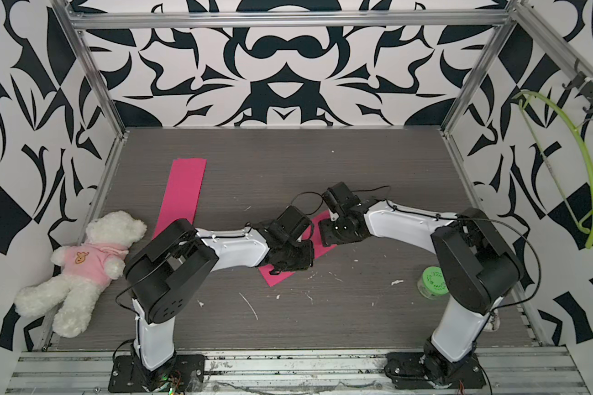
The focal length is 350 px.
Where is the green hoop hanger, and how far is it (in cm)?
(520, 96), 90.9 cm
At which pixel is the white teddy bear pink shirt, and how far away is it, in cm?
(87, 267), 83.1 cm
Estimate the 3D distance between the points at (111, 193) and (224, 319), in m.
0.53
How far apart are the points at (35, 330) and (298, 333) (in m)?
0.63
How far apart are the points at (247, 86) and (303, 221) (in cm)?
56.1
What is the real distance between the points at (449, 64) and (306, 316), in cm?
86.5
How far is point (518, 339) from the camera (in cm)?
82.2
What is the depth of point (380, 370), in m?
0.77
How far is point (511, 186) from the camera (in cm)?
96.0
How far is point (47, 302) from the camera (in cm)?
77.5
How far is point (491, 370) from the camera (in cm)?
77.3
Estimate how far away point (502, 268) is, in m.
0.50
